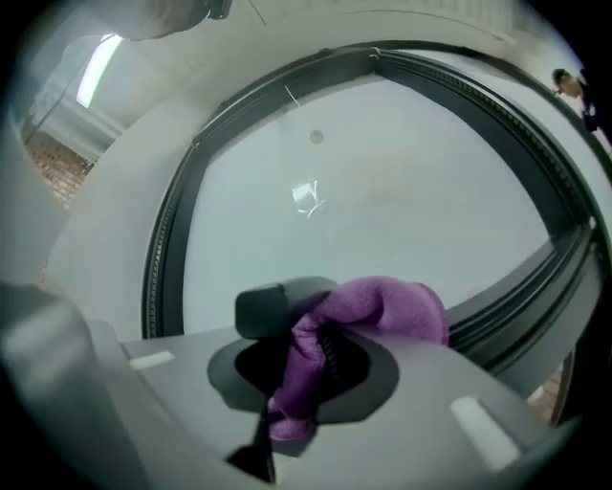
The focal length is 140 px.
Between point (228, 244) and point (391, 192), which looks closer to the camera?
point (391, 192)

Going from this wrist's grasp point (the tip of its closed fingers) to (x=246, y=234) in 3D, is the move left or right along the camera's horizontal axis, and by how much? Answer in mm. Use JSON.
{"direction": "left", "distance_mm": 124}

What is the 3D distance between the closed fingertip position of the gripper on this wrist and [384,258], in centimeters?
15.3

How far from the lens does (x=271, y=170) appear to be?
1.134ft

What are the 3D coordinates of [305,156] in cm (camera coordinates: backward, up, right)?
(-32.0, 21.5, -0.4)

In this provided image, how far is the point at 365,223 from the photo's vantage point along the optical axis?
8.73 inches

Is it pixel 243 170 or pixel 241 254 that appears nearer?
pixel 241 254

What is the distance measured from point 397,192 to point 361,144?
0.496ft

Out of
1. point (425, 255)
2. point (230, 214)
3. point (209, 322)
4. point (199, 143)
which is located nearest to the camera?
point (425, 255)

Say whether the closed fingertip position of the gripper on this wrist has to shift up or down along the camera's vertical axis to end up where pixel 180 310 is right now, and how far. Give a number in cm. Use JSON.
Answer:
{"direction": "down", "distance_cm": 11.9}

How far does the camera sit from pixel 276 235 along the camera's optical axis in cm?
27.1

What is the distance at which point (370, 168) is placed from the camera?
248 mm

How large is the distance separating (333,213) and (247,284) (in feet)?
0.67

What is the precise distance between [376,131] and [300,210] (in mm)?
266

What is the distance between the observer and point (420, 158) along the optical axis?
0.21 meters

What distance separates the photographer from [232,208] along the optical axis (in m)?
0.35

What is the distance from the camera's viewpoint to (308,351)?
79 millimetres

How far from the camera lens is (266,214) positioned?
0.30m

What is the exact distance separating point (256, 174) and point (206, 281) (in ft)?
0.99

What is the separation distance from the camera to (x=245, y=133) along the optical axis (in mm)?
492

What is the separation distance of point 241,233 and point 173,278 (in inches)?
9.64

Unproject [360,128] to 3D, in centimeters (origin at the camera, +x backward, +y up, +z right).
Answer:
(-28.8, 28.6, 13.3)

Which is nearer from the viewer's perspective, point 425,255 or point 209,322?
point 425,255

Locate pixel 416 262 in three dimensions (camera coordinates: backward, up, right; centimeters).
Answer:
(-17.5, -2.5, 15.5)

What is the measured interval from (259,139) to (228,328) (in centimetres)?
56.5

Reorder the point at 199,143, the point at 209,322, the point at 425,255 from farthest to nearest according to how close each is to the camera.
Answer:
1. the point at 199,143
2. the point at 209,322
3. the point at 425,255

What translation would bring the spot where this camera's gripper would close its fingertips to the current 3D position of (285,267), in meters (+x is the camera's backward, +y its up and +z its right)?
(-0.137, 0.014, -0.030)
